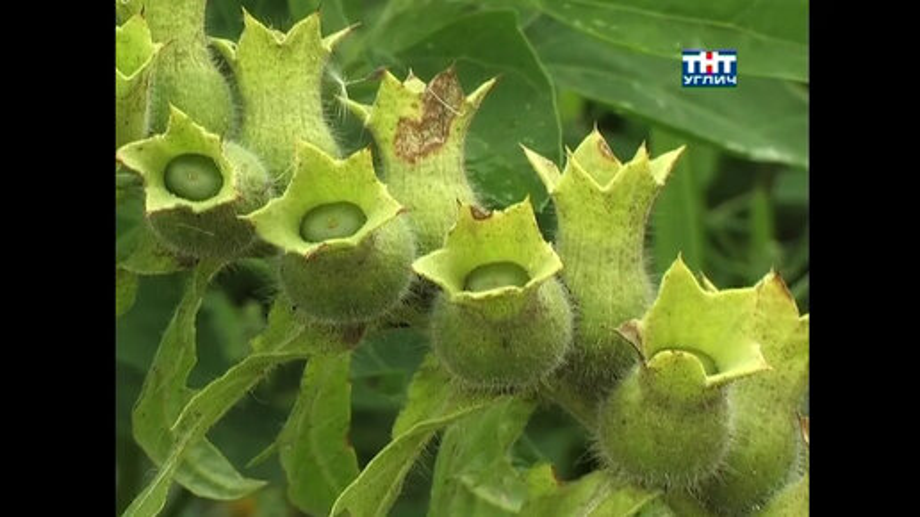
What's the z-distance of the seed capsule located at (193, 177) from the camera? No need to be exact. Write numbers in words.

two hundred eighty-one millimetres

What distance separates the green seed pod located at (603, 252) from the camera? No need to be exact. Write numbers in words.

two hundred eighty-five millimetres

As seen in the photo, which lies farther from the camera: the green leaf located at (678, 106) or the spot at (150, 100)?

the green leaf located at (678, 106)

